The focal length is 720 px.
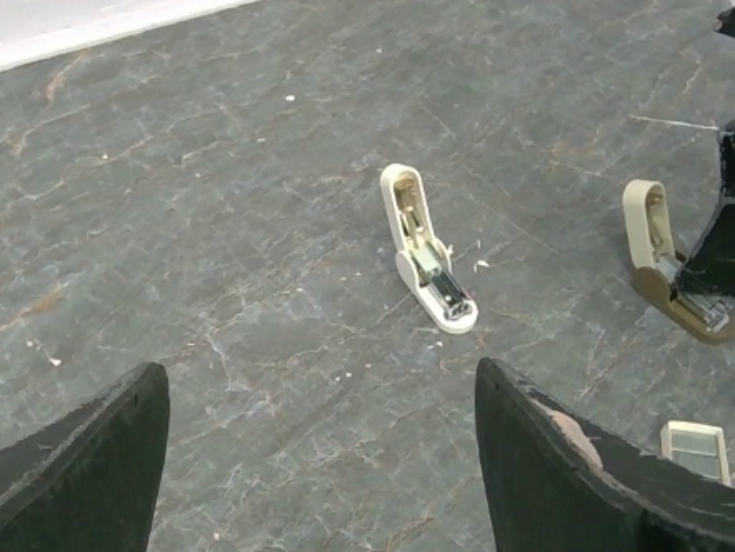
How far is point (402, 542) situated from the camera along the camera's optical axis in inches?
14.89

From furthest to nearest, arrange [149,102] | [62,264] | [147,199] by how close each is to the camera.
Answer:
[149,102] → [147,199] → [62,264]

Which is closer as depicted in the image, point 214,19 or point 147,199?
point 147,199

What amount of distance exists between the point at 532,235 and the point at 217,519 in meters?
0.282

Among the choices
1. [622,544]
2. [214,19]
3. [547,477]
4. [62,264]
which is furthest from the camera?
[214,19]

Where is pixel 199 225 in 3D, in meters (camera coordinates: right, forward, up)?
(-0.121, 0.511, 0.036)

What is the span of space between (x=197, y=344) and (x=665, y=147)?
38.2 centimetres

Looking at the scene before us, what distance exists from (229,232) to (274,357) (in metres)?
0.110

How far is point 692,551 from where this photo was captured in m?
0.062

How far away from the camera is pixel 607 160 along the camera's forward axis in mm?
556

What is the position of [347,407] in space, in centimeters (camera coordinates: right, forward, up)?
(-1.2, 42.6, -7.8)

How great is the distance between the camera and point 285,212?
52.1 centimetres

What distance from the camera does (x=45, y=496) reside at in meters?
0.082

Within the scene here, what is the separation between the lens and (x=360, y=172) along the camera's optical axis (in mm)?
546

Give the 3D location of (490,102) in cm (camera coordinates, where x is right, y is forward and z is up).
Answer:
(10.0, 59.6, 14.1)

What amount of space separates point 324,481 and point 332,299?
0.408 feet

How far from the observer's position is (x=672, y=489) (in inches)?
3.30

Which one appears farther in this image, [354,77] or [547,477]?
[354,77]

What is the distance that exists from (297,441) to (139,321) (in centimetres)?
13.6

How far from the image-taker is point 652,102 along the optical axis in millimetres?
599

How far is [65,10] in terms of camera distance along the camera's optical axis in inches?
25.42

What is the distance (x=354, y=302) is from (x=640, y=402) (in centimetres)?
18.4

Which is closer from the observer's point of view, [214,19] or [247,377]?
[247,377]
